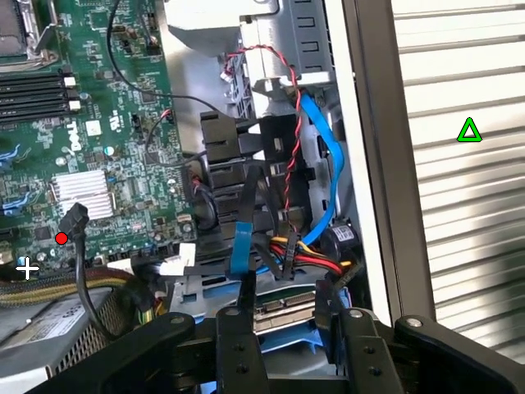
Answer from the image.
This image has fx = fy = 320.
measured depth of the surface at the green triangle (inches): 16.1
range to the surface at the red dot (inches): 11.8
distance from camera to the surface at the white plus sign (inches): 11.2
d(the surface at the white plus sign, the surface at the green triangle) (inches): 20.2
